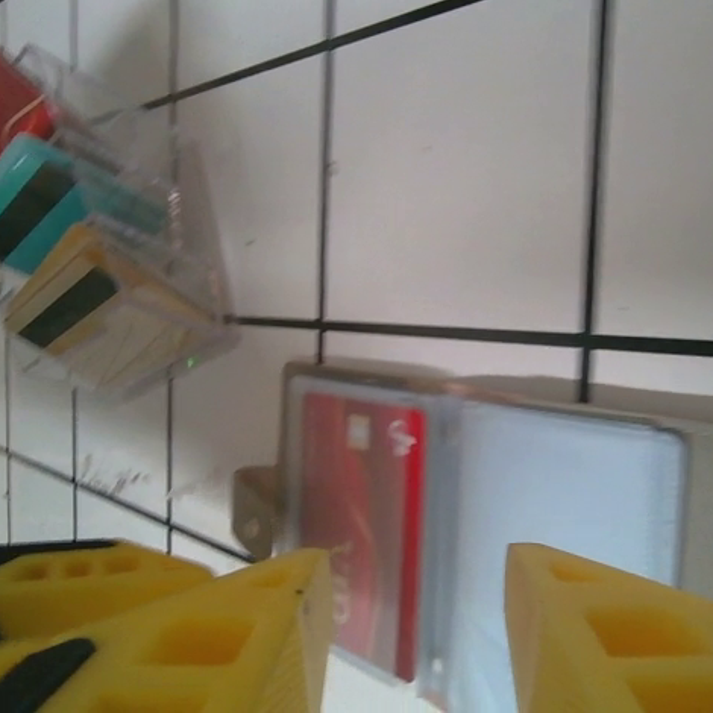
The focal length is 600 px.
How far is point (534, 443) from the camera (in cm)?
16.1
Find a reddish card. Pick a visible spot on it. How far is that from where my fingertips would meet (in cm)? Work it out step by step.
Where the fingertips would meet: pixel (417, 576), depth ≈ 9.3 cm
Reddish card: pixel (363, 448), depth ≈ 19.5 cm
Ahead = object depth - fingertip depth = 19.5 - 9.3 = 10.2 cm
Right of the fingertips ≈ -1.5 cm
Down from the fingertips ≈ -0.4 cm
Distance = √(ahead² + right² + down²) = √(10.2² + (-1.5)² + (-0.4)²) = 10.3 cm
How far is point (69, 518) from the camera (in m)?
0.35
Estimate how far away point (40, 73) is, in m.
0.22
